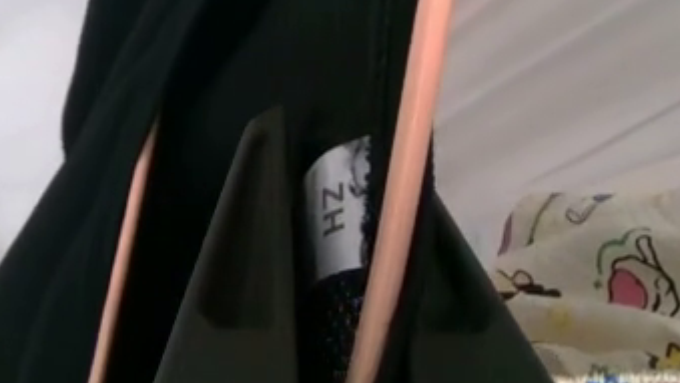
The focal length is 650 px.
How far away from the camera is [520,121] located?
3.376 feet

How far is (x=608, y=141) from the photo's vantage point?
97.6cm

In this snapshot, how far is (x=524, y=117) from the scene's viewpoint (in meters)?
1.018

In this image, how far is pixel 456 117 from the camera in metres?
1.090

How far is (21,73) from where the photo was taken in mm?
1057

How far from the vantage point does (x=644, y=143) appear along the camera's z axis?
37.44 inches

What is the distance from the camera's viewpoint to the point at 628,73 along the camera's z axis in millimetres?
875

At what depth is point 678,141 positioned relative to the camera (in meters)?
0.925
